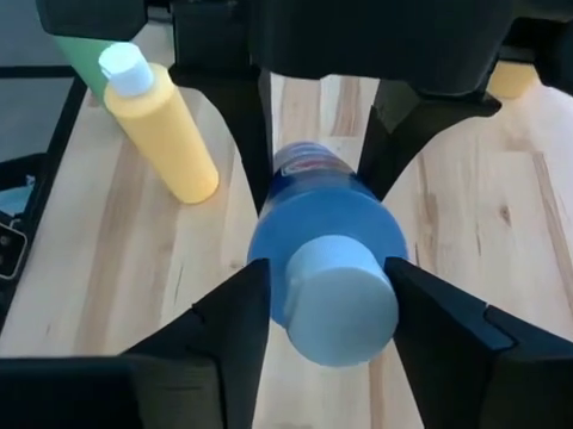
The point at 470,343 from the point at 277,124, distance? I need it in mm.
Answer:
369
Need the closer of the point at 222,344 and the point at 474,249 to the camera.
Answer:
point at 222,344
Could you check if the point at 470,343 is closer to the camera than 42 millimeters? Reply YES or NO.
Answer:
NO
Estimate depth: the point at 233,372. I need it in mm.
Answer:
67
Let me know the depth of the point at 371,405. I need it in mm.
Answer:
294
